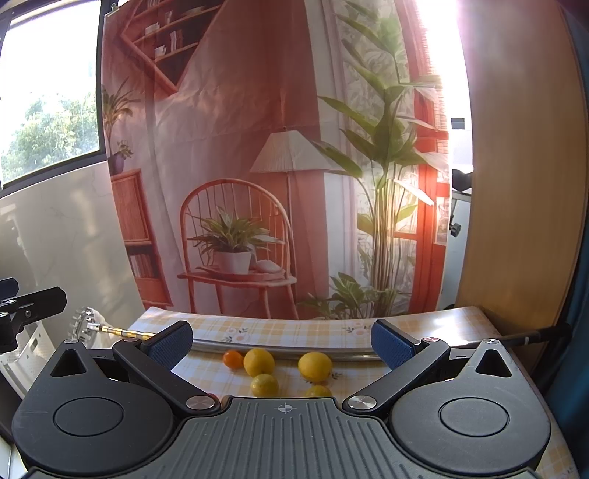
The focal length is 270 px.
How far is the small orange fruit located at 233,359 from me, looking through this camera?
500 mm.
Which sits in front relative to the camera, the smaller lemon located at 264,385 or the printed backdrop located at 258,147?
The smaller lemon.
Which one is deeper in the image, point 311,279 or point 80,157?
Point 80,157.
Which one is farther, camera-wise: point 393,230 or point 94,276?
Point 94,276.
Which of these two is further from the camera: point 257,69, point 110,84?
Point 110,84.
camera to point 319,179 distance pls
774 mm.
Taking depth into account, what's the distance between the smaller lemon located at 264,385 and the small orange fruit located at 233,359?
104 mm.
